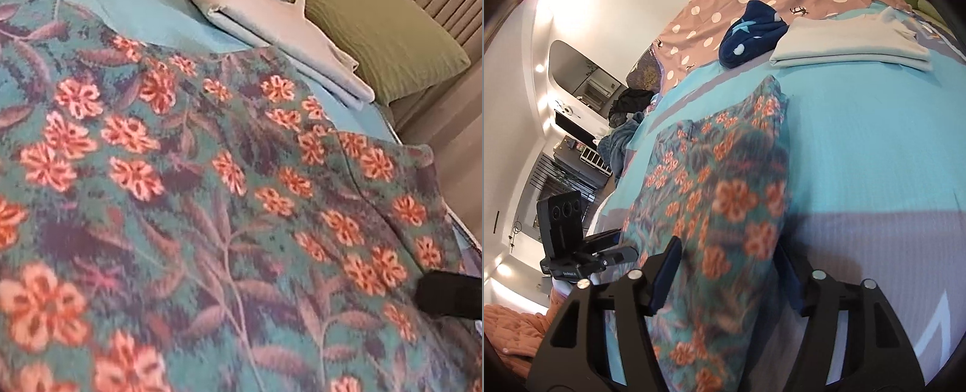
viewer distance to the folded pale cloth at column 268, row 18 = 36.9 centimeters
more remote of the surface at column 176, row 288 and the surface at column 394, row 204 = the surface at column 394, row 204
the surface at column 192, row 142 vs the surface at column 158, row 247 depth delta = 5.1 centimeters
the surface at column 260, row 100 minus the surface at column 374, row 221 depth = 4.0 centimeters
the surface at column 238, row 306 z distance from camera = 12.5 centimeters
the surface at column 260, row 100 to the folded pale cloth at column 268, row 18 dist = 16.1 centimeters
